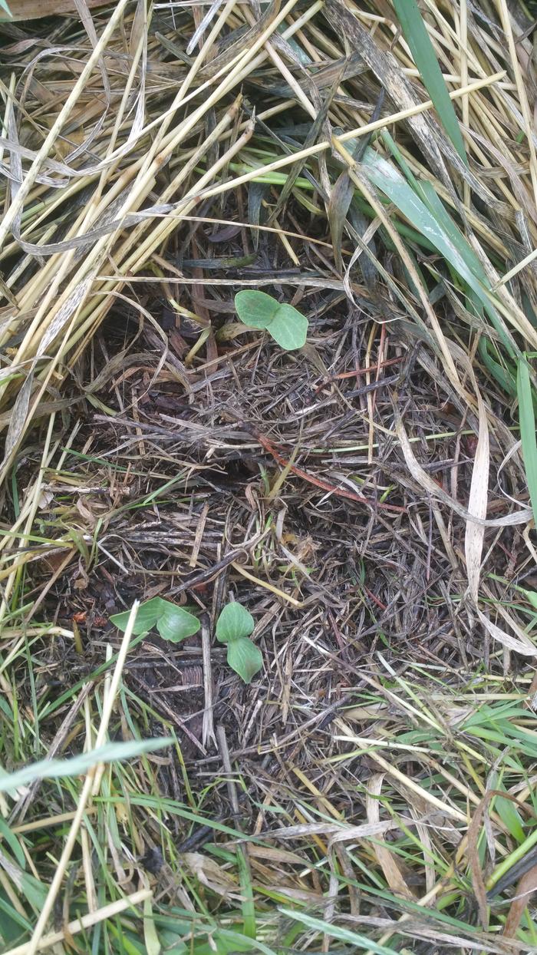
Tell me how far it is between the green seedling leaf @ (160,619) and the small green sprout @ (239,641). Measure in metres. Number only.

0.060

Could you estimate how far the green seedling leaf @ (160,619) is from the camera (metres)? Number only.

0.563

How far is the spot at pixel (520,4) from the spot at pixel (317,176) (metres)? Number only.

0.216

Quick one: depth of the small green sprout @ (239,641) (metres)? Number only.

0.571

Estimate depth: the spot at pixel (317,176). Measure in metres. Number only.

0.592

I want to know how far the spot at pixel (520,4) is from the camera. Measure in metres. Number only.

0.612

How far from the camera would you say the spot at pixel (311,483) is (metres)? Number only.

0.605

